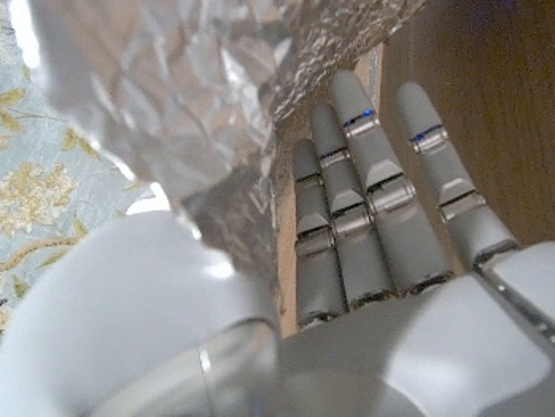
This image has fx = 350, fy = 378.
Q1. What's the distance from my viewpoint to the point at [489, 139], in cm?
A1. 26.7 centimeters

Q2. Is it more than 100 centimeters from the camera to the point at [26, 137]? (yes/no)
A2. No

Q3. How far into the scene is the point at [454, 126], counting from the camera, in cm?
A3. 30.7 centimeters

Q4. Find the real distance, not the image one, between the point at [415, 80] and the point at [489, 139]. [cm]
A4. 14.1 centimeters

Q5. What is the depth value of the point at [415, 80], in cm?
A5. 38.2 centimeters

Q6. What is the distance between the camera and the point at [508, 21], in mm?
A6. 279 millimeters

